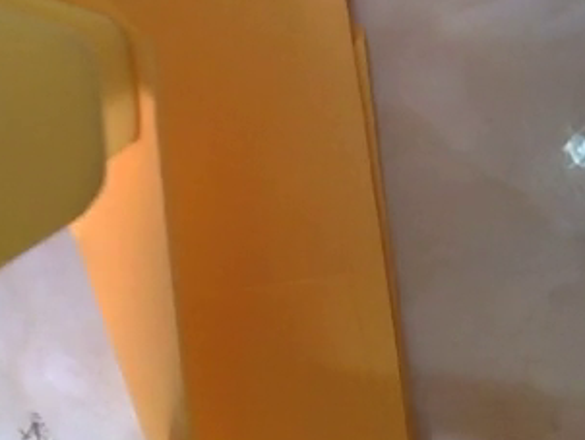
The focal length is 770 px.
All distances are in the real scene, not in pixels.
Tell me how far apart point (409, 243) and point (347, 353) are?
0.054ft

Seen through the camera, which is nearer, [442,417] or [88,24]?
[88,24]

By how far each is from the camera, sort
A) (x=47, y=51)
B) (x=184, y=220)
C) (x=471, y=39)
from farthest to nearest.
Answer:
1. (x=184, y=220)
2. (x=471, y=39)
3. (x=47, y=51)

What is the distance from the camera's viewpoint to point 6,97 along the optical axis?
0.200ft

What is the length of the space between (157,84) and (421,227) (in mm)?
43

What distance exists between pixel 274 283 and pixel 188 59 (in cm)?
3.3

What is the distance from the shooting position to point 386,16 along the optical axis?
0.313 ft

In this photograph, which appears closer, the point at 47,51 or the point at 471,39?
the point at 47,51

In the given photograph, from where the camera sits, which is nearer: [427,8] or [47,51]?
[47,51]

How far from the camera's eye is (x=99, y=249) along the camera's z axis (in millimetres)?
132

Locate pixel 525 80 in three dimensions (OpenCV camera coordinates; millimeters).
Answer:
(27, -16, 86)

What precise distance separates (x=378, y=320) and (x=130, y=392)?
56 millimetres

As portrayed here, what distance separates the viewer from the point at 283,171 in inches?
4.00

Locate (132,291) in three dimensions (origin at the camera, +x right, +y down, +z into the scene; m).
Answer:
(-0.026, 0.012, 0.126)

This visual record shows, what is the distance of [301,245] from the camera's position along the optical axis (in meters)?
0.10

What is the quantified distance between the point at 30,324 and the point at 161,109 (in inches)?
2.48

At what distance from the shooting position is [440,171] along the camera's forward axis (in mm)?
94

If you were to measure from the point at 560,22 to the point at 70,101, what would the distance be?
0.173 feet

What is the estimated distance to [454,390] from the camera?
9.6 cm

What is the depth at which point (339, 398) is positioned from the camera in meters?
0.10

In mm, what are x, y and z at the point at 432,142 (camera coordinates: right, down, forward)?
(17, -10, 94)

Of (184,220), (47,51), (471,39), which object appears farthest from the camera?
(184,220)

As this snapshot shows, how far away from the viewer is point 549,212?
0.09 metres
